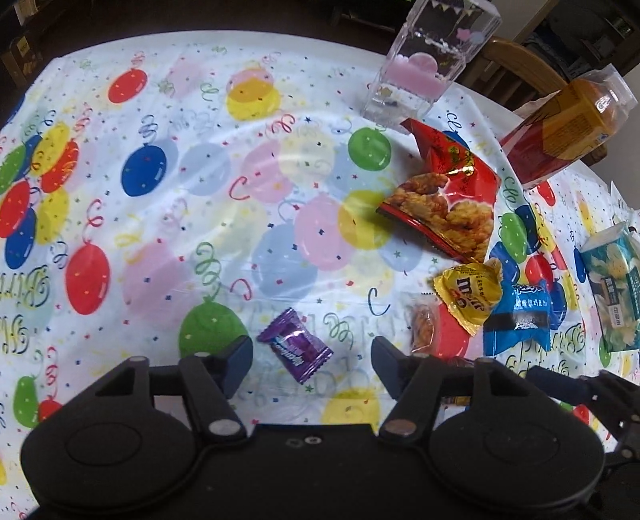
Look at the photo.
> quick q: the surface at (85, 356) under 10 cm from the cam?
No
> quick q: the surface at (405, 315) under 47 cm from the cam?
Yes
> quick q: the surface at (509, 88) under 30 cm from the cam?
No
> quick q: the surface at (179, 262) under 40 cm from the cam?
Yes
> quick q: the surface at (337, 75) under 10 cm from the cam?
No
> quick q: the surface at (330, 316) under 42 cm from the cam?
Yes
